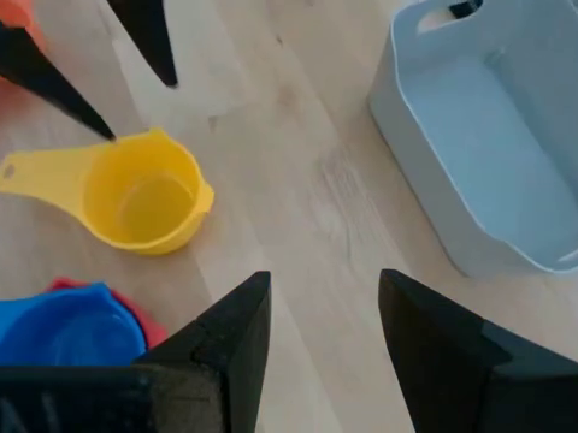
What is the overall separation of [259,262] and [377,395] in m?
0.121

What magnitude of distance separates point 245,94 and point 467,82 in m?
0.194

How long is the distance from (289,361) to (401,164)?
0.170 meters

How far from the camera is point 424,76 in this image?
1.105 ft

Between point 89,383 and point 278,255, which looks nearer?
point 89,383

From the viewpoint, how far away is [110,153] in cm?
24.8

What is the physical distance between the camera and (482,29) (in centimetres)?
31.5

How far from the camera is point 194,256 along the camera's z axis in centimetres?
27.7

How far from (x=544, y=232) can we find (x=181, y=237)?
27.8 cm

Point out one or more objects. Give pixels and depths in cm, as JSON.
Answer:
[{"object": "yellow cup", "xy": [140, 193], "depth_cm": 28.4}, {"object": "bright blue cup", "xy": [43, 331], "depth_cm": 22.3}, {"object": "pale grey basket", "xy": [501, 144], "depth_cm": 32.8}]

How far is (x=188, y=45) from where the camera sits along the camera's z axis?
0.328 m

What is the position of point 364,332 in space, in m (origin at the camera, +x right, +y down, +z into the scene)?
(0.053, 0.082, 0.274)

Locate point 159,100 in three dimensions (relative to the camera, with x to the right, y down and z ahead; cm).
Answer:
(-10.3, -9.2, 31.0)

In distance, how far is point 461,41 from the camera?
319mm

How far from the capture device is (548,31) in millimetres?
292

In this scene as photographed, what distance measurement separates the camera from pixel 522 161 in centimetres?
32.5

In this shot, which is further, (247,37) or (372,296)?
(247,37)

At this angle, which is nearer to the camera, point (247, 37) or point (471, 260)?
point (471, 260)
